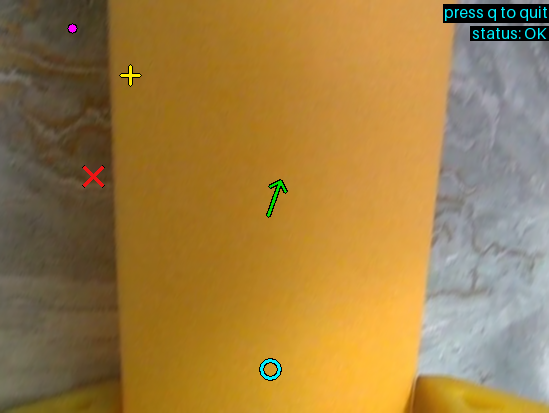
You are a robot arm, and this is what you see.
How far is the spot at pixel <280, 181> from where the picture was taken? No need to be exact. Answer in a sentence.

The distance between the lens and the spot at pixel <280, 181> is 6 cm.

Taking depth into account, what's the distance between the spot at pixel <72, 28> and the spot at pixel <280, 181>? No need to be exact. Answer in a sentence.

The distance separating the spot at pixel <72, 28> and the spot at pixel <280, 181> is roughly 4 cm.

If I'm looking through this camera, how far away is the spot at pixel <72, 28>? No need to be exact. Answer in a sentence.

The picture puts the spot at pixel <72, 28> at a depth of 7 cm.

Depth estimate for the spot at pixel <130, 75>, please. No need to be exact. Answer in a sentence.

The range from the camera to the spot at pixel <130, 75> is 6 cm.

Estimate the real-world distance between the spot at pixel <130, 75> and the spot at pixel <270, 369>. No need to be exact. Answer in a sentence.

The segment joining the spot at pixel <130, 75> and the spot at pixel <270, 369> has a length of 4 cm.

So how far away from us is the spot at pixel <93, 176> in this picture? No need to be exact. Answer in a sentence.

Measured from the camera, the spot at pixel <93, 176> is 8 cm away.

